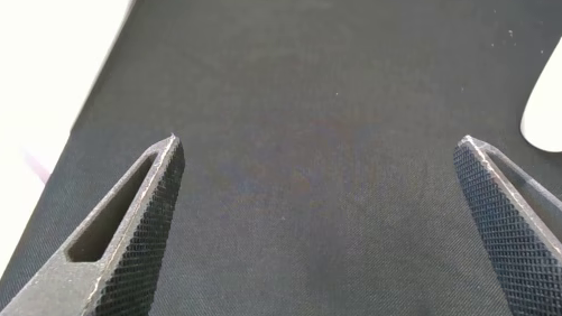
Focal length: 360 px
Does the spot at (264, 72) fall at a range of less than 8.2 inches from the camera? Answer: no
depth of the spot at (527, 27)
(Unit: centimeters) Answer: About 50.5 centimeters.
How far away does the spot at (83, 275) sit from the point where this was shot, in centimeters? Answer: The depth is 7.5 centimeters.
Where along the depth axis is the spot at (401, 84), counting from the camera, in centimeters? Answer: Approximately 43.6 centimeters.
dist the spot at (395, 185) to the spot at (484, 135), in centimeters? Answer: I get 12.3 centimeters.
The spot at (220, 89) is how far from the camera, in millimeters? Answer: The depth is 443 millimeters.
